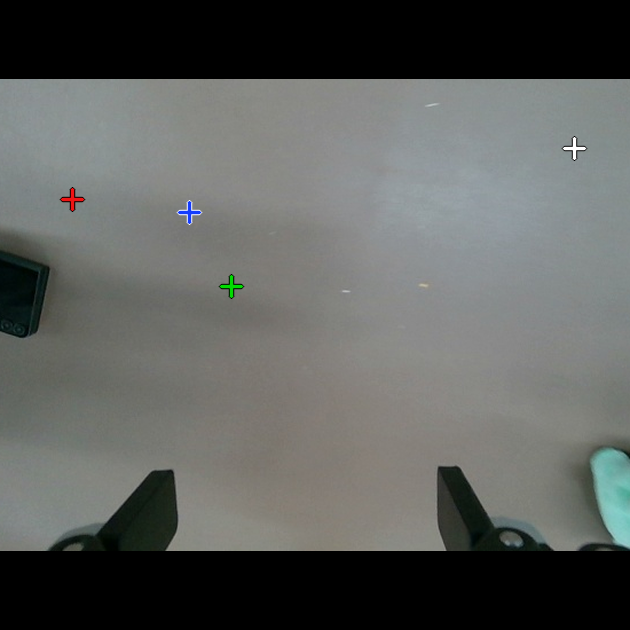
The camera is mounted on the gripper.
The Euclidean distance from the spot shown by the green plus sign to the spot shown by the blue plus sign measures 8.8 centimeters.
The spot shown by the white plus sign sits 42.5 centimeters from the camera.
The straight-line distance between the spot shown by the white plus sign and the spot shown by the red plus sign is 51.5 centimeters.
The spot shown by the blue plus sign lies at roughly 46.6 centimeters from the camera.
